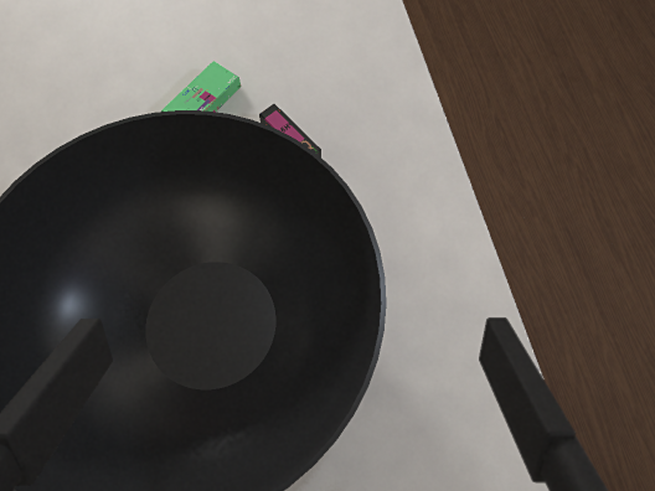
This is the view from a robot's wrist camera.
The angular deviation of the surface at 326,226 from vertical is 28°.
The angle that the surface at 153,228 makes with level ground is 39°.
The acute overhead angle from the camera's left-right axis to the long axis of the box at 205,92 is 54°.
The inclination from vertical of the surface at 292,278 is 59°.
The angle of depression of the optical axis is 70°.
